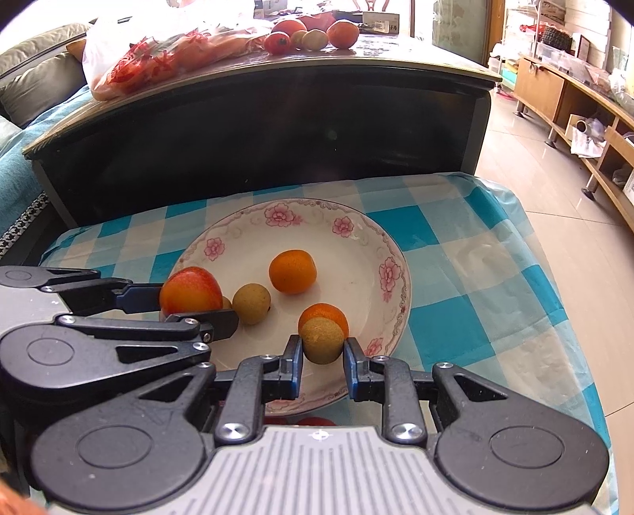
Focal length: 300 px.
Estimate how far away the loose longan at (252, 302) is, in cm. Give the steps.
True span ≈ 2.7 cm
Opposite edges: (243, 286), (262, 321)
Apparent span = √((262 - 243)² + (321 - 286)²) = 40 px
Distance from the camera = focal length × true span / apparent span = 300 × 2.7 / 40 = 20.2 cm
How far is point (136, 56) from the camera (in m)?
0.201
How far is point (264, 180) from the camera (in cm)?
30.2
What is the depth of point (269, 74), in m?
0.212
